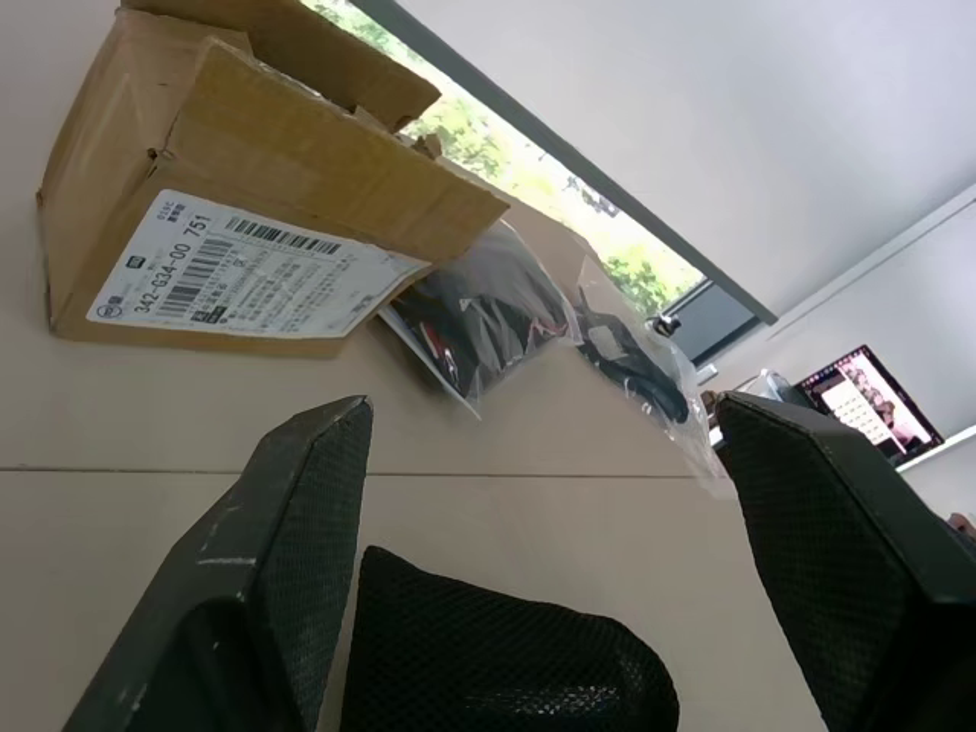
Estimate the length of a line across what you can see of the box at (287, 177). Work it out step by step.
True size ≈ 17.7 cm
Endpoints: (50, 160), (491, 192)
Size in pixels = √((491 − 50)² + (192 − 160)²) = 442 px
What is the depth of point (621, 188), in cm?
98.6
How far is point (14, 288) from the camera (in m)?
0.224
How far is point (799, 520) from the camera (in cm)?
7.7
